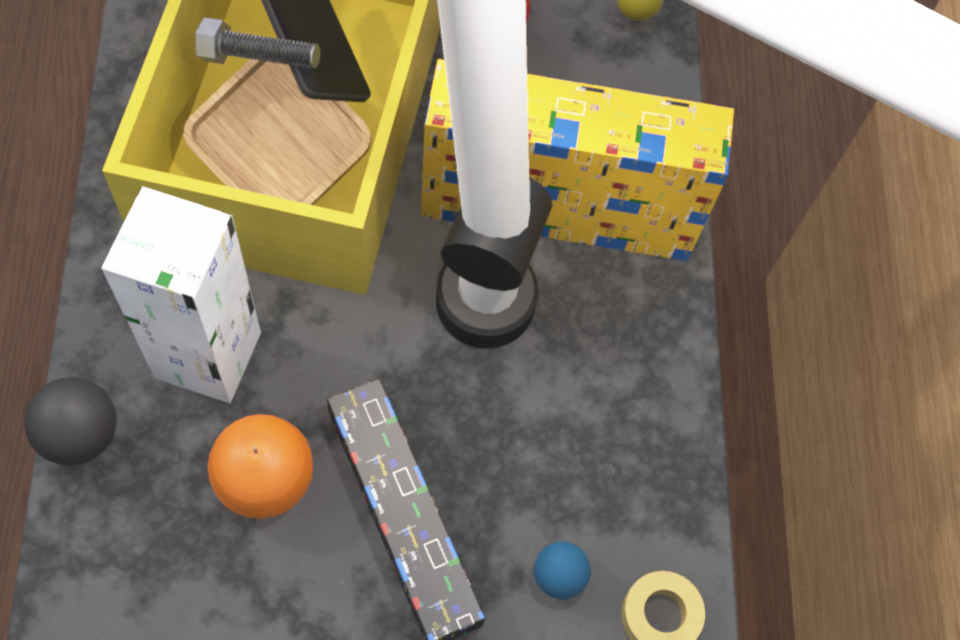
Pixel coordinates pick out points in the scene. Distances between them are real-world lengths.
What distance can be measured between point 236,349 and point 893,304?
2.353 ft

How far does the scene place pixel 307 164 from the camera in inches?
42.48

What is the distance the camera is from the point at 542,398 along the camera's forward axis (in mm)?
1040

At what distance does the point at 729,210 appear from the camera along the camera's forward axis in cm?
188.4

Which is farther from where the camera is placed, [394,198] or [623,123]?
[394,198]

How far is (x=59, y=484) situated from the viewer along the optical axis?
0.988 m

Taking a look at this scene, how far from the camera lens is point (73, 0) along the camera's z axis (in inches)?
77.13

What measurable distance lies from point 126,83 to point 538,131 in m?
0.398

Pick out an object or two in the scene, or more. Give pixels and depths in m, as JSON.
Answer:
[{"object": "ball", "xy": [70, 421], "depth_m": 0.942}, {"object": "box", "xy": [405, 513], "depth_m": 0.960}]

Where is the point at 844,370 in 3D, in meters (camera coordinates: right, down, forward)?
(0.422, 0.059, 1.491)

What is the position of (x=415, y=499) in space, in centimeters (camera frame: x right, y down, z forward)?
(-4.8, 13.5, 96.5)

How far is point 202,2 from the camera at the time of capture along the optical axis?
3.557ft

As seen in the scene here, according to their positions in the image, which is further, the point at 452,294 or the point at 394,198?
the point at 394,198

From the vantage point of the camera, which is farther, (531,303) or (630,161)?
(531,303)

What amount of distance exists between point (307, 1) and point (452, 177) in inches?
8.00

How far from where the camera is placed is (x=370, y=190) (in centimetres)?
96.9

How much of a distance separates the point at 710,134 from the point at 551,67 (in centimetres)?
23.9

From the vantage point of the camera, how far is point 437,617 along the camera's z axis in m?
0.931
